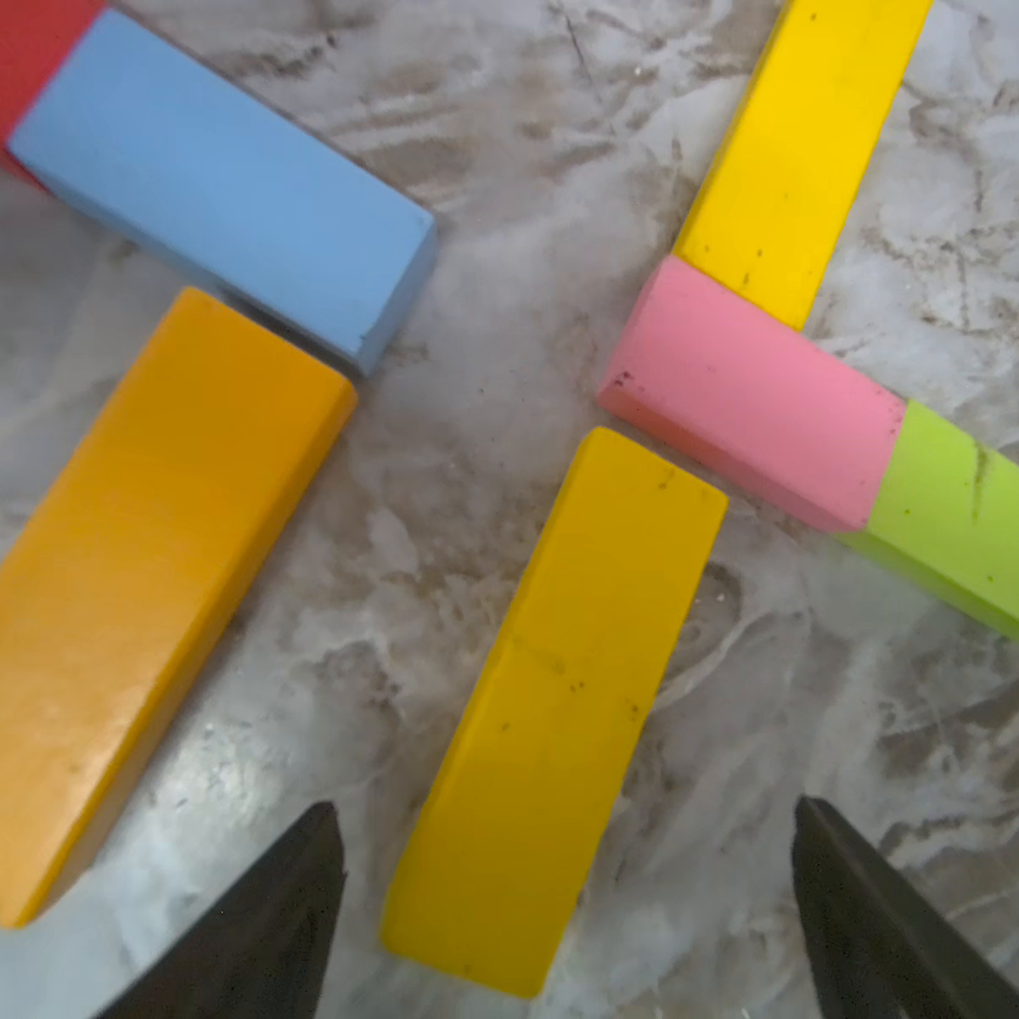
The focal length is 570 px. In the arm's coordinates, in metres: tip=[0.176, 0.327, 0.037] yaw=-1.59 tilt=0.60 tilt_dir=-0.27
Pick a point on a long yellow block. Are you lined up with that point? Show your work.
Long yellow block: pixel (767, 217)
Going straight down, the gripper lands at: (570, 820)
Gap right in the image ≈ 0.039 m
Gap up in the image ≈ 0.108 m
Image right, in the arm's axes = (cos(yaw), sin(yaw)) = (cos(-1.59), sin(-1.59)) = (-0.019, -1.000)
Image up, in the arm's axes = (-sin(yaw), cos(yaw)) = (1.000, -0.019)
Move = gap right × image right + gap up × image up = 0.039 × (-0.019, -1.000) + 0.108 × (1.000, -0.019) = (0.107, -0.041) m
Target = tip + move = (0.176, 0.327) + (0.107, -0.041) = (0.283, 0.286) m
Length of the move = √(0.107² + (-0.041)²) = 0.115 m
Lined up (within 0.02 m)? 0.115 ≥ 0.02, so no
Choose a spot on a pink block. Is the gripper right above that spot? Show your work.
Pink block: pixel (716, 380)
Going straight down, the gripper lands at: (570, 820)
Gap right in the image ≈ 0.028 m
Gap up in the image ≈ 0.075 m
Image right, in the arm's axes = (cos(yaw), sin(yaw)) = (cos(-1.59), sin(-1.59)) = (-0.019, -1.000)
Image up, in the arm's axes = (-sin(yaw), cos(yaw)) = (1.000, -0.019)
Move = gap right × image right + gap up × image up = 0.028 × (-0.019, -1.000) + 0.075 × (1.000, -0.019) = (0.074, -0.029) m
Target = tip + move = (0.176, 0.327) + (0.074, -0.029) = (0.250, 0.298) m
Length of the move = √(0.074² + (-0.029)²) = 0.079 m
Lined up (within 0.02 m)? 0.079 ≥ 0.02, so no
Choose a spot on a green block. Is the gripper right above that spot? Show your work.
Green block: pixel (971, 525)
Going straight down, the gripper lands at: (570, 820)
Gap right in the image ≈ 0.086 m
Gap up in the image ≈ 0.050 m
Image right, in the arm's axes = (cos(yaw), sin(yaw)) = (cos(-1.59), sin(-1.59)) = (-0.019, -1.000)
Image up, in the arm's axes = (-sin(yaw), cos(yaw)) = (1.000, -0.019)
Move = gap right × image right + gap up × image up = 0.086 × (-0.019, -1.000) + 0.050 × (1.000, -0.019) = (0.048, -0.087) m
Target = tip + move = (0.176, 0.327) + (0.048, -0.087) = (0.224, 0.240) m
Length of the move = √(0.048² + (-0.087)²) = 0.099 m
Lined up (within 0.02 m)? 0.099 ≥ 0.02, so no
